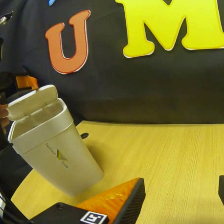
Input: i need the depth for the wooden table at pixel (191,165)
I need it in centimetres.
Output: 41.5 cm
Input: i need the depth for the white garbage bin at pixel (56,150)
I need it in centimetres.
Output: 40.4 cm
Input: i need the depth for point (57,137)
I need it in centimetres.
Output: 39.7 cm
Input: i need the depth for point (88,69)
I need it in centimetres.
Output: 68.2 cm
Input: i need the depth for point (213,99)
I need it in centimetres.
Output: 46.5 cm
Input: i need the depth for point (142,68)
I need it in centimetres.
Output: 53.7 cm
